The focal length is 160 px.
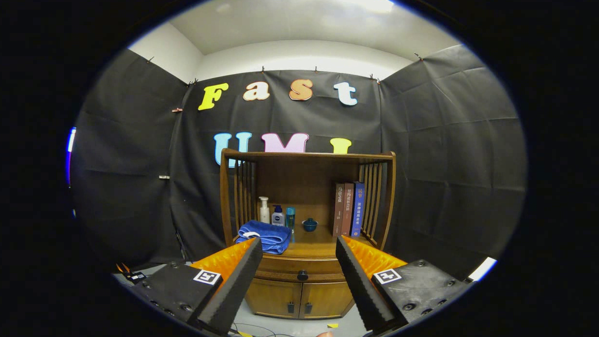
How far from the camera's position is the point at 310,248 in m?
0.516

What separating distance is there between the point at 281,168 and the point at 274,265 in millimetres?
517

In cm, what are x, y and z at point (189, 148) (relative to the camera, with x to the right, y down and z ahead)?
(-92.8, -20.1, 110.1)

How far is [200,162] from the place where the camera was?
110.1 centimetres

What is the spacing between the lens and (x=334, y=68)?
49.37 inches

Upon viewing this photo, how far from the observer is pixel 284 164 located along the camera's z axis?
79.7 centimetres

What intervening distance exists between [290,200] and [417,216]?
2.685 feet

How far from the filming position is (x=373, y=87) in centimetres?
120.8

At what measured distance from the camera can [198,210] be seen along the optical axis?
1095 mm

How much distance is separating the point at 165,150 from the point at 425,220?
2031mm

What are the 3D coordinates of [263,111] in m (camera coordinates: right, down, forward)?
(-0.287, -0.521, 1.166)

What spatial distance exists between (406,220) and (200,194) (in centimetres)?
157.0

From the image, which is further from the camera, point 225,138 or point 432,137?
point 225,138

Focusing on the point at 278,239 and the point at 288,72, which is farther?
the point at 288,72

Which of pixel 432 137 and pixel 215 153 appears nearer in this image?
pixel 432 137

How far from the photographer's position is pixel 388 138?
111.2 centimetres

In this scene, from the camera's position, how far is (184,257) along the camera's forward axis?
94.9 centimetres
